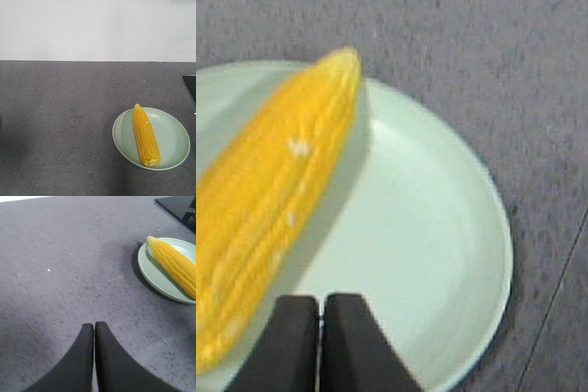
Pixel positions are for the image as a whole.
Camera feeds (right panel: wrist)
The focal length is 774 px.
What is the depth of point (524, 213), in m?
0.385
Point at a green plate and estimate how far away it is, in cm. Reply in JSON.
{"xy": [434, 214], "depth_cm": 36.6}
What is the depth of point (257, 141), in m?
0.332
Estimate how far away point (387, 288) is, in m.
0.341
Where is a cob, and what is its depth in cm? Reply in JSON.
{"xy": [243, 211], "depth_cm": 30.9}
